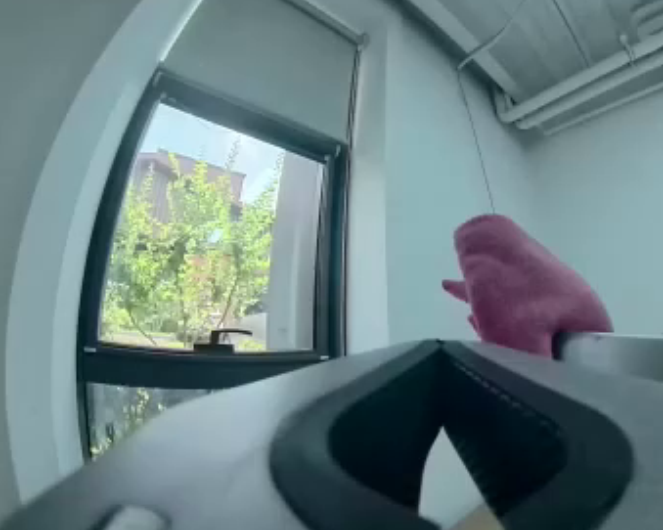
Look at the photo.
From the viewpoint of this photo, point (562,57) is 126.9 cm away.
The distance from the camera to point (399,26) comes out to 115.3 cm.
The real-world distance between point (315,308) and point (390,229) is approximately 38.3 cm.
Looking at point (325,88) and point (390,229), the one further back is point (325,88).
The estimated depth of point (315,308) from the camera is 108.3 cm.
